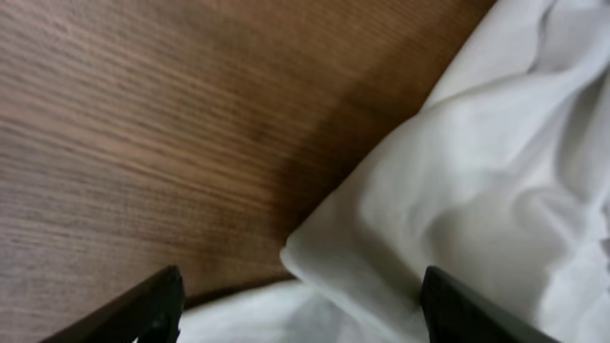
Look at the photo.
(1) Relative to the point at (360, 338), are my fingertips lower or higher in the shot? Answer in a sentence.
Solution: The fingertips are higher in the shot.
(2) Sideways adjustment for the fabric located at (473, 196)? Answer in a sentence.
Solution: With respect to the gripper tips, the lateral displacement of the fabric located at (473, 196) is 73mm right.
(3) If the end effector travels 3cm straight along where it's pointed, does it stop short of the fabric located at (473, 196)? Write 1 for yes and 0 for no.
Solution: 1
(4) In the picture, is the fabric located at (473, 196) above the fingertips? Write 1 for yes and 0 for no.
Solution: 1.
